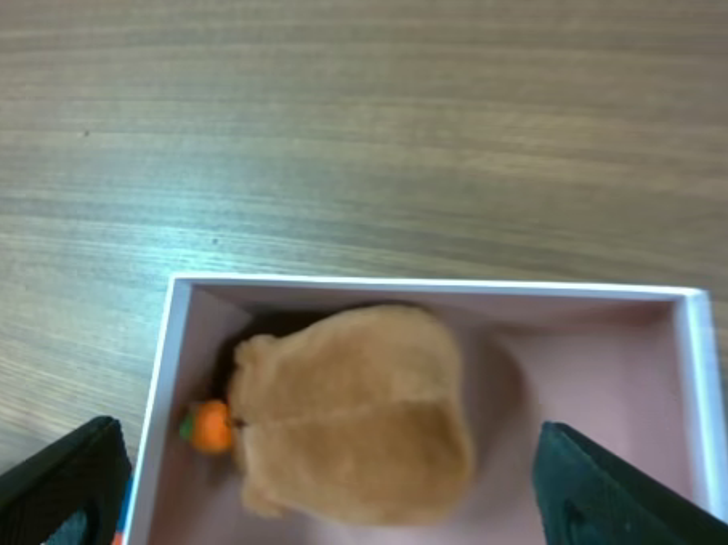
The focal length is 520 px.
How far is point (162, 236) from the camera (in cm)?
33.4
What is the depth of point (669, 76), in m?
0.283
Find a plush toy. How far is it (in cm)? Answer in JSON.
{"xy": [345, 431], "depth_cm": 19.1}
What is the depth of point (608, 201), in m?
0.271
